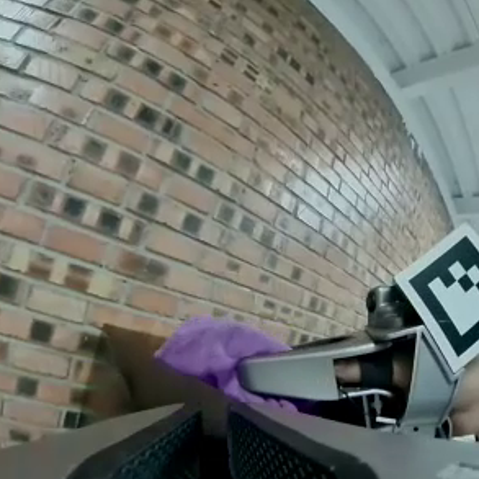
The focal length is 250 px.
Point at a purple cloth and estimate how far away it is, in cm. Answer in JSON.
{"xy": [206, 349], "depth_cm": 18.7}
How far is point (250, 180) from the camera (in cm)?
60.3
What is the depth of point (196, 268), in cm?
55.5
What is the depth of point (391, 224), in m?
1.00
